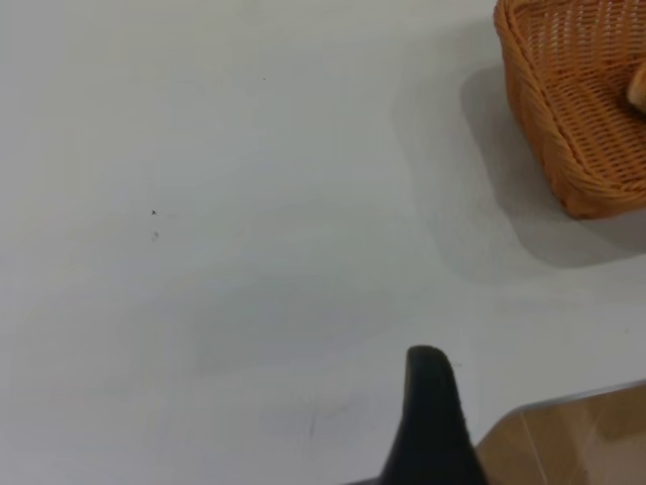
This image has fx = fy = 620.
range to the spot at (277, 39) - 58 cm.
the spot at (533, 168) depth value - 51 cm.
the spot at (415, 303) camera distance - 46 cm.
the spot at (295, 453) to the spot at (448, 189) straight line - 24 cm.
the spot at (385, 96)-the spot at (295, 453) closer to camera - The spot at (295, 453).
camera range to the spot at (448, 189) - 50 cm.
distance between the spot at (533, 168) and the spot at (277, 39) - 26 cm.
depth reading for the spot at (562, 351) - 44 cm.
